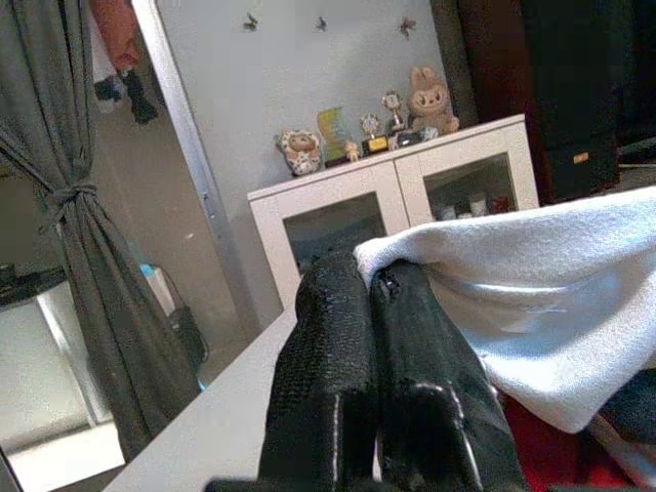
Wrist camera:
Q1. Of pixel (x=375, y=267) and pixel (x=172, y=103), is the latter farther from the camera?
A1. yes

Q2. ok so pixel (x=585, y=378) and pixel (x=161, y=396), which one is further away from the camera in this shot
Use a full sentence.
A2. In this photo, of pixel (x=585, y=378) and pixel (x=161, y=396), the more distant one is pixel (x=161, y=396).

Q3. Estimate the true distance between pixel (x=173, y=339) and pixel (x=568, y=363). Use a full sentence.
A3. In the real scene, pixel (x=173, y=339) and pixel (x=568, y=363) are separated by 1273 mm, point to point.

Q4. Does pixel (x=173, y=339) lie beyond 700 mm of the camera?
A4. yes

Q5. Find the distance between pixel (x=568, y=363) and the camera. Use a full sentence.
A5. Pixel (x=568, y=363) is at a depth of 91 mm.

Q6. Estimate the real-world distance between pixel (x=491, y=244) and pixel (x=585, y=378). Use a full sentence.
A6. In the real scene, pixel (x=491, y=244) and pixel (x=585, y=378) are separated by 38 mm, point to point.

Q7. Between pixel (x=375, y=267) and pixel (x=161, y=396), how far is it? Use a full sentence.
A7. The real-world distance between pixel (x=161, y=396) and pixel (x=375, y=267) is approximately 1296 mm.

